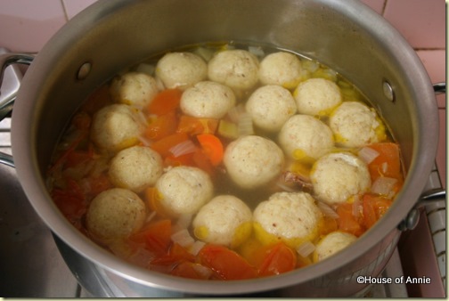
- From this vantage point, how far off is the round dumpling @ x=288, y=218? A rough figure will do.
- 18 inches
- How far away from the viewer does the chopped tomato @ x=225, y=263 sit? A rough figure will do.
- 18 inches
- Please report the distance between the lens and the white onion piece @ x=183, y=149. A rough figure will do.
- 20 inches
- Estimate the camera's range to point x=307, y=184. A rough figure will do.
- 19 inches
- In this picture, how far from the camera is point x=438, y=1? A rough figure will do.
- 22 inches
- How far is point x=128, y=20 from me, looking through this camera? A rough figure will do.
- 20 inches
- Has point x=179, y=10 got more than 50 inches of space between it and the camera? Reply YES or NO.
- NO
